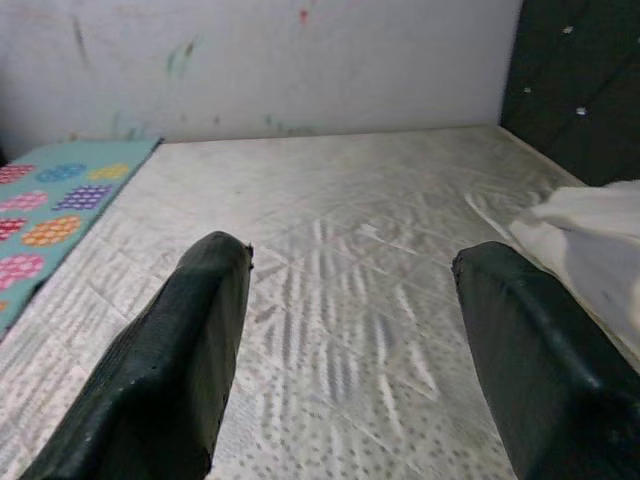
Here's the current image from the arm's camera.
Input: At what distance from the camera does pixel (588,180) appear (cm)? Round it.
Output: 102
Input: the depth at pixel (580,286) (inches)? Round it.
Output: 26
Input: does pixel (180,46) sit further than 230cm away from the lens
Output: No
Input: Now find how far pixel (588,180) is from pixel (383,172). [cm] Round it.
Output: 51
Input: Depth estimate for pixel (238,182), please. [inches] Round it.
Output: 45
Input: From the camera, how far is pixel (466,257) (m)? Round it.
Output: 0.10
